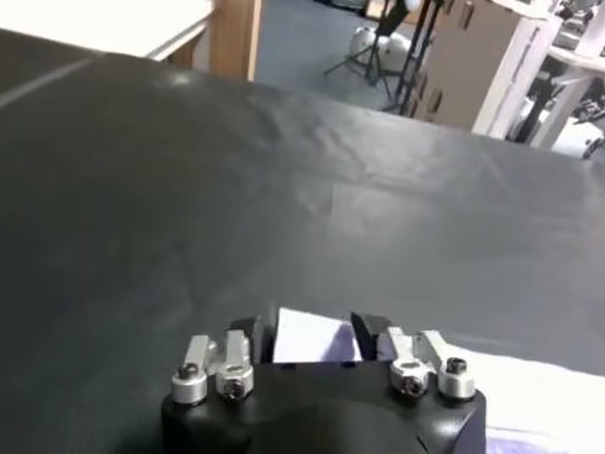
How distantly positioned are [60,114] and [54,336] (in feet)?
0.884

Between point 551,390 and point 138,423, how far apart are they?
247mm

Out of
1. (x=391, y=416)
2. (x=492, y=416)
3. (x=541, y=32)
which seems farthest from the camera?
(x=541, y=32)

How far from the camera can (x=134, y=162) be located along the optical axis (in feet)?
1.156

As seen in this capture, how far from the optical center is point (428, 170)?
447 millimetres

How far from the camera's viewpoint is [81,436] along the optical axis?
0.178 metres

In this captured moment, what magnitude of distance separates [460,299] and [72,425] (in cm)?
25.3

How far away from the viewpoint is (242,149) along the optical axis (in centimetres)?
40.4

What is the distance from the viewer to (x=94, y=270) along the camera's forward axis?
0.251m

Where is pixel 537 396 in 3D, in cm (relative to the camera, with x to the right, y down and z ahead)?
(14.8, 10.6, 25.5)

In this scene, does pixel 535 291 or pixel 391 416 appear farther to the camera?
pixel 535 291

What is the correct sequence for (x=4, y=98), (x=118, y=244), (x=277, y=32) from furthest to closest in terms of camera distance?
(x=277, y=32)
(x=4, y=98)
(x=118, y=244)

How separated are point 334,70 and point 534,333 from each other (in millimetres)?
3389

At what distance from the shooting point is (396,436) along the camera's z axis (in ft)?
0.436

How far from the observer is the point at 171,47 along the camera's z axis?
2.496 feet

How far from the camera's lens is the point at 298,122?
1.578 ft

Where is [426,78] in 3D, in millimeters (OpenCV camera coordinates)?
(540, -644, 1765)

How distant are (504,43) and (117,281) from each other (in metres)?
1.246

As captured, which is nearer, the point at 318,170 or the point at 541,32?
the point at 318,170

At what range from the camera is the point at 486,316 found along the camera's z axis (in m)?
0.289

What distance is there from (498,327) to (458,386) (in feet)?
0.498

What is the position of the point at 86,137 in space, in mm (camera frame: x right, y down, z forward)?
(-200, -83, 369)

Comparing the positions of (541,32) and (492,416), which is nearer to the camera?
(492,416)
